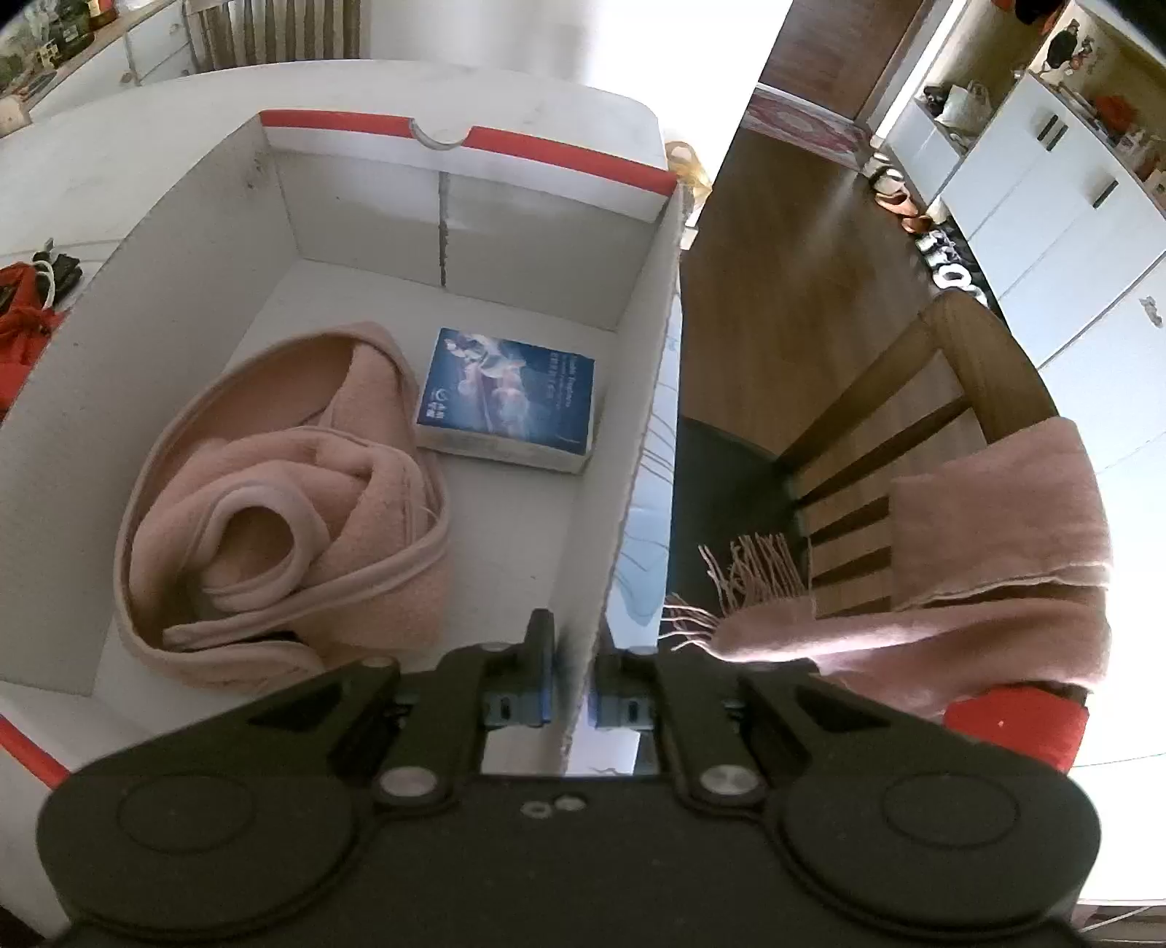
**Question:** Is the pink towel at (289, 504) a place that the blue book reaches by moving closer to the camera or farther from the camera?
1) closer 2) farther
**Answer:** 1

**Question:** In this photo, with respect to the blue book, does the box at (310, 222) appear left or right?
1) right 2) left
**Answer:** 2

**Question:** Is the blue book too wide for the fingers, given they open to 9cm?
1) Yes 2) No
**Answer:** 2

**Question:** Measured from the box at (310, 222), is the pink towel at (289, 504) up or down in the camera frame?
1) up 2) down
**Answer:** 2

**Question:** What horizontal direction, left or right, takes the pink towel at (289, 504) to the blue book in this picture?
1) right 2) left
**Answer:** 1

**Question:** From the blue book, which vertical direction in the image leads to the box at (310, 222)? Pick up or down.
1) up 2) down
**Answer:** 1

